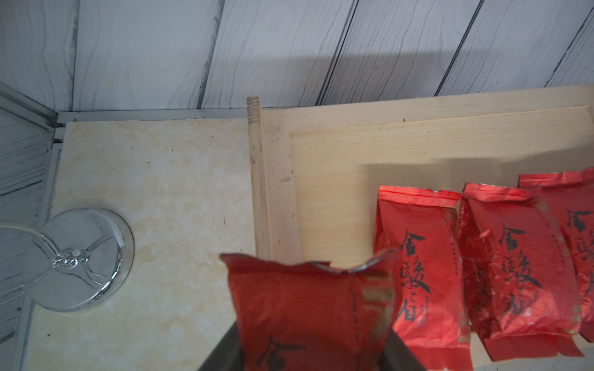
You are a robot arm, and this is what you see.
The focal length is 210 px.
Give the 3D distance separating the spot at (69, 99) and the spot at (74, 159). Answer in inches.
3.9 in.
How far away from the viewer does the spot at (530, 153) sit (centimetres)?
16.4 cm.
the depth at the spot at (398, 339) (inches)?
2.8 in.
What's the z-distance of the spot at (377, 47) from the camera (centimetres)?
30.1 cm.
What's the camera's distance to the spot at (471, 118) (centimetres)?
16.7 cm.
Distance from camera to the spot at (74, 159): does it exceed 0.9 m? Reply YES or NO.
NO.
